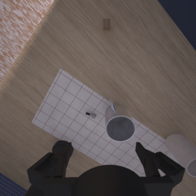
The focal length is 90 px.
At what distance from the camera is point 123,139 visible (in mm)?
284

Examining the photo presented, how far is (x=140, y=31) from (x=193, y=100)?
31.0 centimetres

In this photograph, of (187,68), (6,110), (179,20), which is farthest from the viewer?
(179,20)

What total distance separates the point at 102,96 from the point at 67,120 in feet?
0.575

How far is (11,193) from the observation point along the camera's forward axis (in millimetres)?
478

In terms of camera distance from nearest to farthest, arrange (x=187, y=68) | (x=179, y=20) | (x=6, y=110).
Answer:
1. (x=187, y=68)
2. (x=6, y=110)
3. (x=179, y=20)

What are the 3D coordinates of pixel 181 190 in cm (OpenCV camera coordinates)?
(40.1, 44.7, 45.9)

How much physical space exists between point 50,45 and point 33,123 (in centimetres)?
32.1

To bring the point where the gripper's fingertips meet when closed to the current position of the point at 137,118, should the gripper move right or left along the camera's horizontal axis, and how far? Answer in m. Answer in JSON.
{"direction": "right", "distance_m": 0.147}

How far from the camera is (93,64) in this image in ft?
1.091

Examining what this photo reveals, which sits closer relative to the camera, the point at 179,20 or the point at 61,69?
the point at 61,69

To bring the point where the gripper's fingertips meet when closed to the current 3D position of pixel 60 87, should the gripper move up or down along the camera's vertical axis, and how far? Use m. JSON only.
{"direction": "up", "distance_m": 0.110}

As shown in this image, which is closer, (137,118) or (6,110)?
(137,118)

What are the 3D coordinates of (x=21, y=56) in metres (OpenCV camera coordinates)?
(-0.273, -0.147, 0.340)

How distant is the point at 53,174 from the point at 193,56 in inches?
22.80

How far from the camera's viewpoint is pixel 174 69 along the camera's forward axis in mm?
321

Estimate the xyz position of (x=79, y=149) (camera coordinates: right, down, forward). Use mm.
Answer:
(-83, 235, 430)

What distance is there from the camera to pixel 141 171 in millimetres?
440

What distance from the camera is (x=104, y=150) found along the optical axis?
42.2 centimetres

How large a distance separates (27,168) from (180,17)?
3.505 feet

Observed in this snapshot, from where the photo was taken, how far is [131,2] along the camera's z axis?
0.281 meters

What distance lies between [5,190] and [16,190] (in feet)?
0.161

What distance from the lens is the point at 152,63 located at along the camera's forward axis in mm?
320

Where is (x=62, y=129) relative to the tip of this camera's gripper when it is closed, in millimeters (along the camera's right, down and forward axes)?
(-161, 65, 269)

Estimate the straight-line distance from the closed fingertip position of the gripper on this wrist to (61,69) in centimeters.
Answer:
30.1

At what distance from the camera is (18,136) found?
17.03 inches
